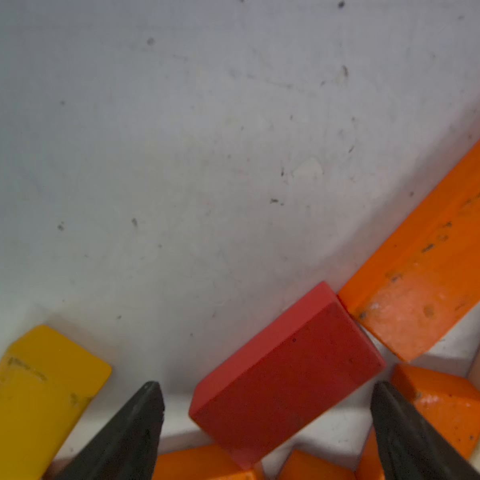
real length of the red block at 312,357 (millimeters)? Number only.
61
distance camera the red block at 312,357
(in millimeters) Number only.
87
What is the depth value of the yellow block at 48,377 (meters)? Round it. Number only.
0.08
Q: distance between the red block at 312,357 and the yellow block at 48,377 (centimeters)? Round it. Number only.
8
